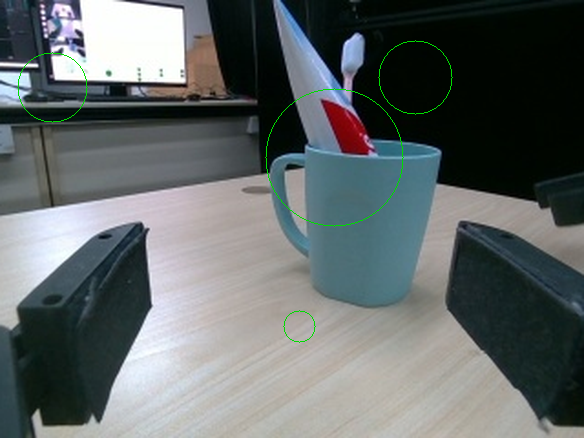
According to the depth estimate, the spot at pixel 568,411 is 6.9 cm from the camera.
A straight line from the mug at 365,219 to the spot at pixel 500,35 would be 122.8 cm long.
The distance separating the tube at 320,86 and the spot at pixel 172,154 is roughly 141.8 cm.
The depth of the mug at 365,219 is 25.2 cm.
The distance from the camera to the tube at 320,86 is 26.3 cm.
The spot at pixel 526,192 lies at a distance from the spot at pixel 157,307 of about 122.3 cm.
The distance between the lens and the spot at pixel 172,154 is 157.6 cm.
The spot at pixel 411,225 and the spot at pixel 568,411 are 19.0 cm apart.
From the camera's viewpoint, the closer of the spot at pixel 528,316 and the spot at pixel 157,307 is the spot at pixel 528,316.
